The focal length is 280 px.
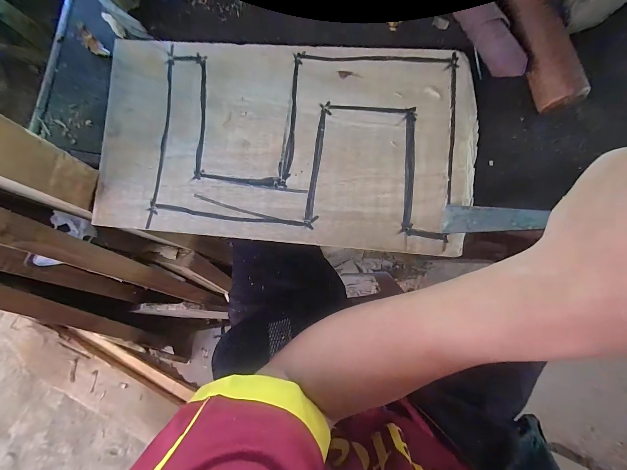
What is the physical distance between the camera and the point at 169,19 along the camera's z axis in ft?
0.93

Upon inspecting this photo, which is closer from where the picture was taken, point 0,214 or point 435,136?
point 435,136

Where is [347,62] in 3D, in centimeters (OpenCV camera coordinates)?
(3.0, -15.2, 24.5)

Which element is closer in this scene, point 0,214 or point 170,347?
point 0,214

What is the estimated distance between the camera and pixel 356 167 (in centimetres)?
23.9

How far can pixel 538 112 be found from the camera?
0.23m

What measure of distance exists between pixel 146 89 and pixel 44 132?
4.87 inches

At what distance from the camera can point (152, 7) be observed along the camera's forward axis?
0.28 meters

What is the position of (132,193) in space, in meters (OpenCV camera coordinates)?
(-0.165, -0.038, 0.254)

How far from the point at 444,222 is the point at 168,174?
24.5cm

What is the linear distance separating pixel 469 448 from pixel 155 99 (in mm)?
516

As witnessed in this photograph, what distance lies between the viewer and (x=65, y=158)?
0.744ft

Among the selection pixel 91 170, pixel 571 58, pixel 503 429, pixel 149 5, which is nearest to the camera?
pixel 571 58

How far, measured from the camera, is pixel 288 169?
245mm

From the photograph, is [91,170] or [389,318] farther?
[91,170]

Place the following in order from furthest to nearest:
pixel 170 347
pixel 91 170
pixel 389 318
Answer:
pixel 170 347 > pixel 91 170 > pixel 389 318

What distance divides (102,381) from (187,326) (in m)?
0.31

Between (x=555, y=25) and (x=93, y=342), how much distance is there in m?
1.25

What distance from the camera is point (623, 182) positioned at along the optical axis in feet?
0.38

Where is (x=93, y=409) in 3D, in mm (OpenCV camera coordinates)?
(-722, 570, 914)

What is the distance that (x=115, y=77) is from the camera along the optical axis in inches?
10.37

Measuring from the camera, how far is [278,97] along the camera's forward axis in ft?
0.82

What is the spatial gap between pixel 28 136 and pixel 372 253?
33.36 inches
